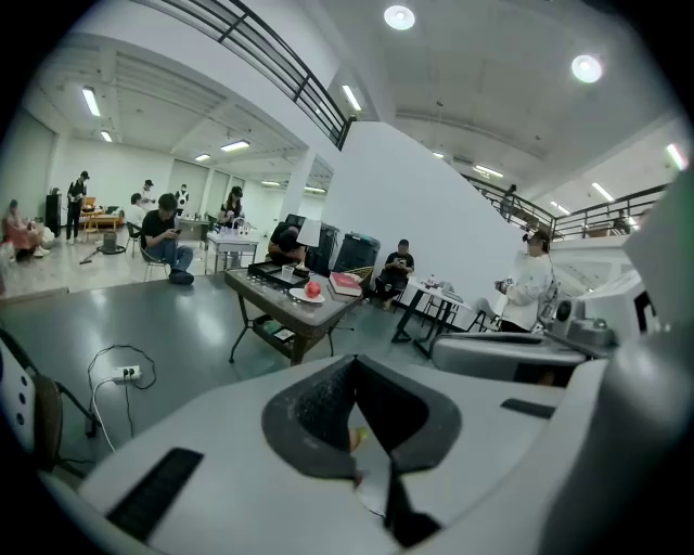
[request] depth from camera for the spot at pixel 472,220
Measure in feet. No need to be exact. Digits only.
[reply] 8
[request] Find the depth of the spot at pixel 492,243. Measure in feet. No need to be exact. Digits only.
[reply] 8
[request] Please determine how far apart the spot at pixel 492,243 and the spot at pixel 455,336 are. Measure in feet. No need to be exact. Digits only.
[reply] 11
